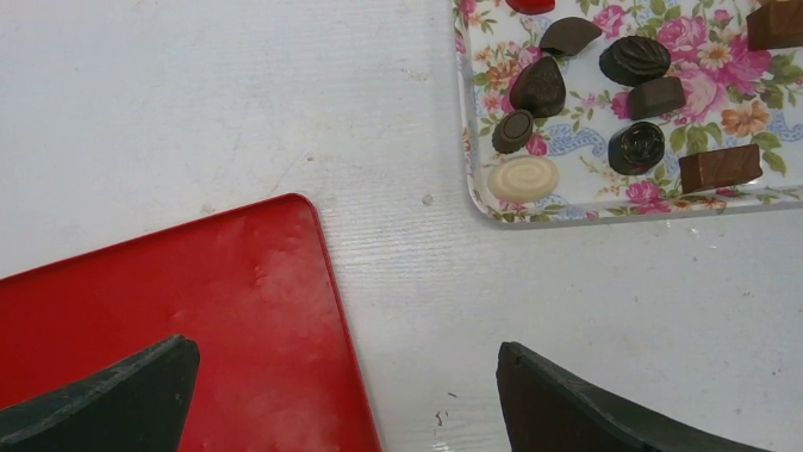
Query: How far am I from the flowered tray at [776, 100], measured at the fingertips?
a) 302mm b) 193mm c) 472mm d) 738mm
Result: a)
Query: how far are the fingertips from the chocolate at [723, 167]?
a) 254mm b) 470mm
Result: a)
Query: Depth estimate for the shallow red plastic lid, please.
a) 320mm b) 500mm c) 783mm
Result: a)
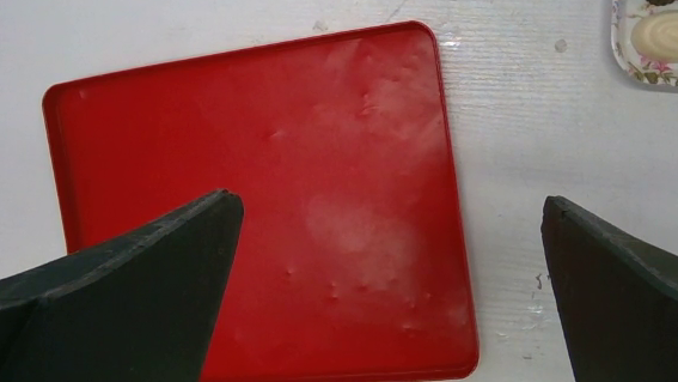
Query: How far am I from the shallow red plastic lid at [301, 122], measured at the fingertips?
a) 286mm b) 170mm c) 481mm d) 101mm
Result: b)
